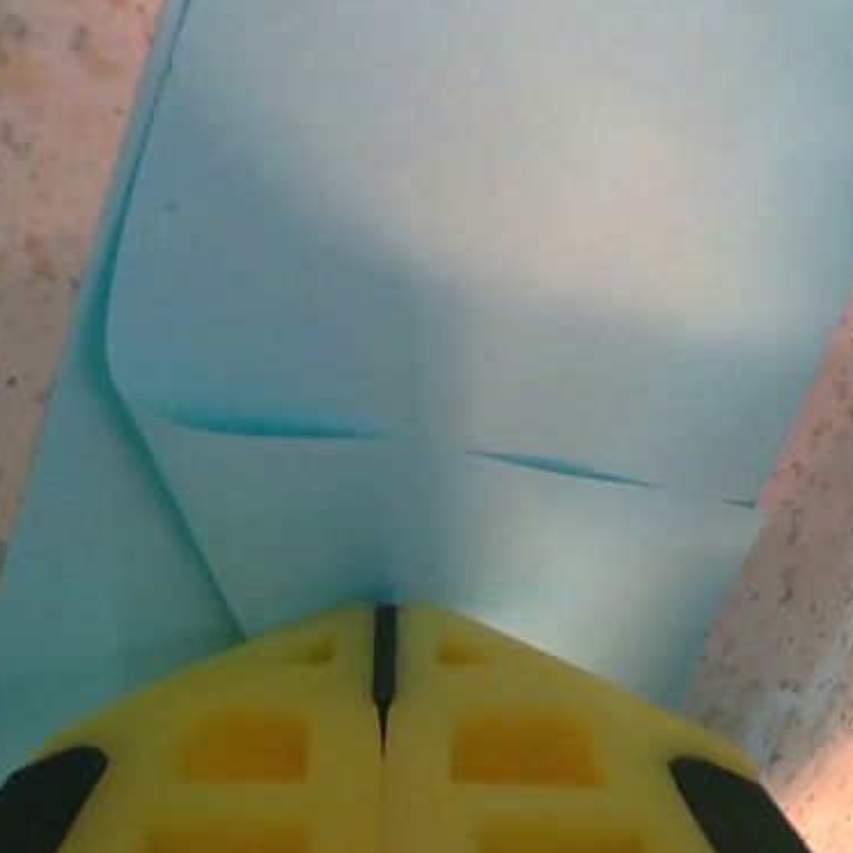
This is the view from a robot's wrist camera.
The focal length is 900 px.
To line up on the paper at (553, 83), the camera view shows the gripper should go up.
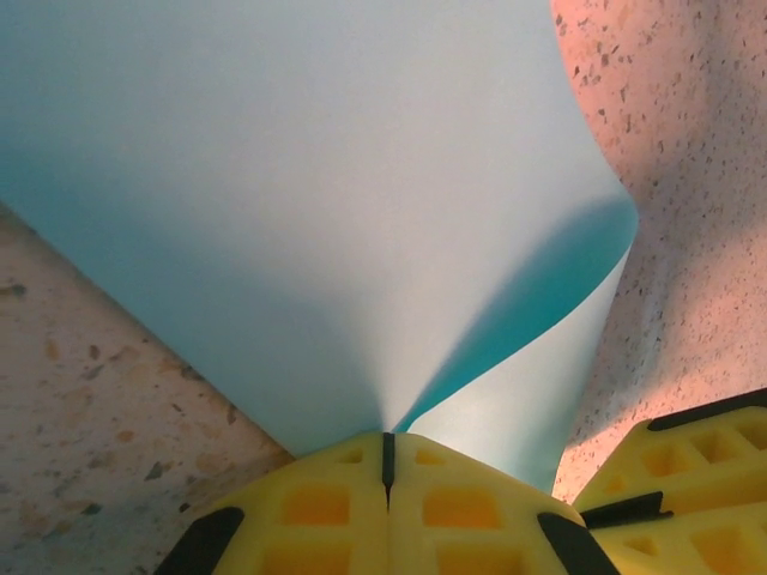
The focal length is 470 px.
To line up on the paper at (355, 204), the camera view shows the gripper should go up.
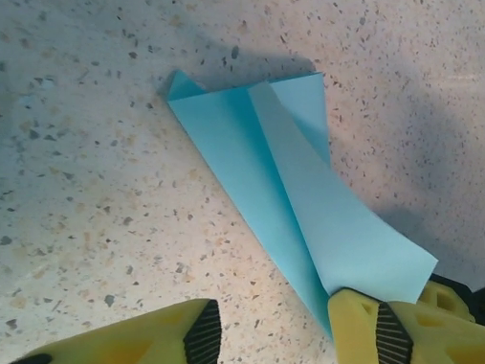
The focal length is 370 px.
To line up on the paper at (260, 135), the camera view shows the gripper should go up.
